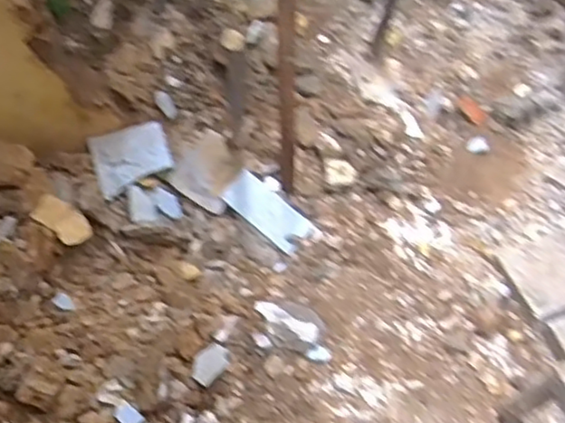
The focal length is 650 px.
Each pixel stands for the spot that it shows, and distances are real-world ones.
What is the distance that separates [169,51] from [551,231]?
1241mm

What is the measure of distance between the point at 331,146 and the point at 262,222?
0.346m

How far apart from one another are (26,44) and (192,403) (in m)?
0.950

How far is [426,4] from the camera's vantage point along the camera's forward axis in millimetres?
2385

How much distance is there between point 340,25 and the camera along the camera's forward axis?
90.88 inches

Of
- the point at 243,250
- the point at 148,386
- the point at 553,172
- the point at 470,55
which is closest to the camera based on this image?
the point at 148,386

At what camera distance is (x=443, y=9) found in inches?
92.98

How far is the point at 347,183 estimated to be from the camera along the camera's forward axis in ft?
6.418

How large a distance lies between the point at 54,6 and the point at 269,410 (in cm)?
120.1

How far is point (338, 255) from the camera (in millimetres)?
1803

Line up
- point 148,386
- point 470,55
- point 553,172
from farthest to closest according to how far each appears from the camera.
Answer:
1. point 470,55
2. point 553,172
3. point 148,386

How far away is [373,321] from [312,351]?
7.38 inches

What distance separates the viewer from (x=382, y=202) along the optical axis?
6.384 feet

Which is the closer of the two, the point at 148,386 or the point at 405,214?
the point at 148,386

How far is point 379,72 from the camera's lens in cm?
225.6

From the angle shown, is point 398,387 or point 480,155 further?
point 480,155

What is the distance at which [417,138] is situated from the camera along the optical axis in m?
2.040

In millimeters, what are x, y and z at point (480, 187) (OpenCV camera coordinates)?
(608, -74, 1999)

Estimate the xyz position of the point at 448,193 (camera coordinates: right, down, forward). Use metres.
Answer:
(0.508, -0.054, 1.988)

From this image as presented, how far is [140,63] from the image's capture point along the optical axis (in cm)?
192.9

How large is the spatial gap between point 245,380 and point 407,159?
858 mm

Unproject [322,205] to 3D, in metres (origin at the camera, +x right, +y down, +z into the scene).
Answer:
(0.120, -0.017, 1.925)
